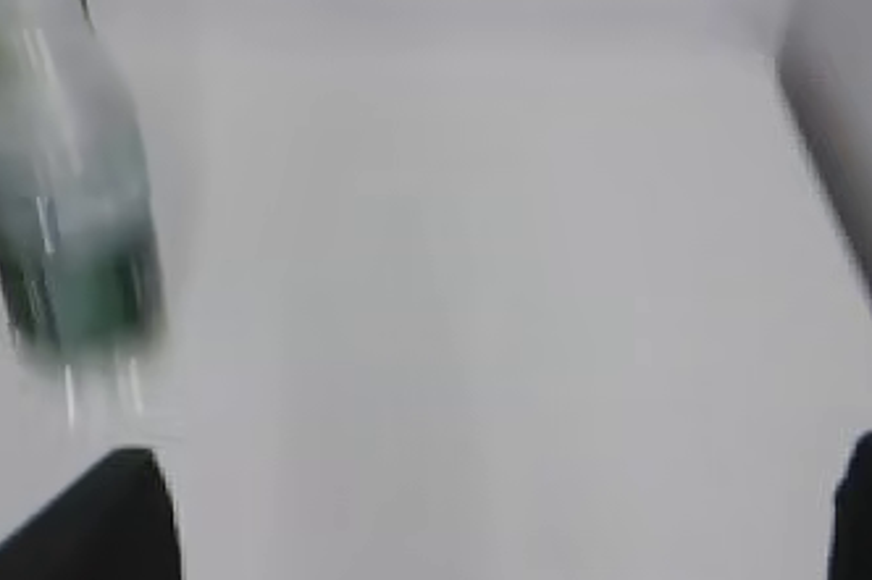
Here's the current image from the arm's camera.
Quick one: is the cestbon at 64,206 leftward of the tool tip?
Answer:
Yes.
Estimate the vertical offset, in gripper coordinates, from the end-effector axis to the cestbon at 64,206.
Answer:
9.0 cm down.
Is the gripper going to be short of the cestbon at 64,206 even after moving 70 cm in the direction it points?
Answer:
No.
